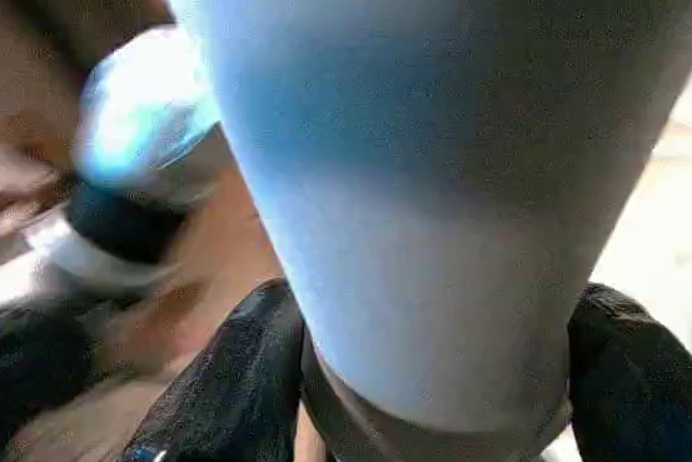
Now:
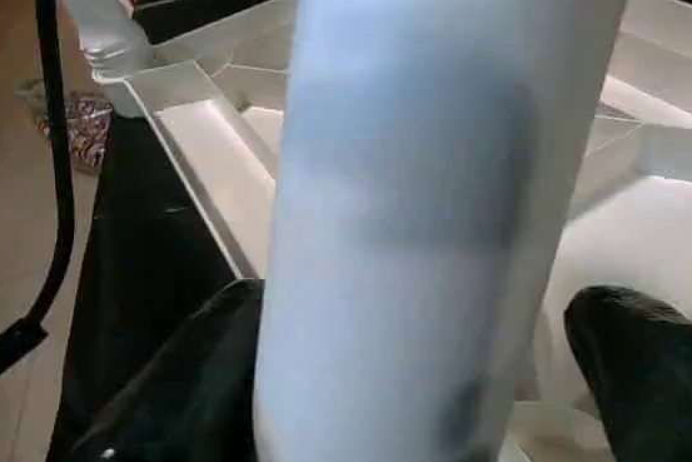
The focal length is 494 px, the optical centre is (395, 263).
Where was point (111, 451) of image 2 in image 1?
on the gripper
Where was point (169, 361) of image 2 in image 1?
on the gripper
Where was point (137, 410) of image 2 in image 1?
on the gripper
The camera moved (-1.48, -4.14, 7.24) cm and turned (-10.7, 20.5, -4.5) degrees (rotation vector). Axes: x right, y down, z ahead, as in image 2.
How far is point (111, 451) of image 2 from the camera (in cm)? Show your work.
In image 1: it moves with the camera, so can't triangulate
Depth by eye ≈ 5.7 cm
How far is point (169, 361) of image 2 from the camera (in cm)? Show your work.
In image 1: it moves with the camera, so can't triangulate
Depth by eye ≈ 7.2 cm
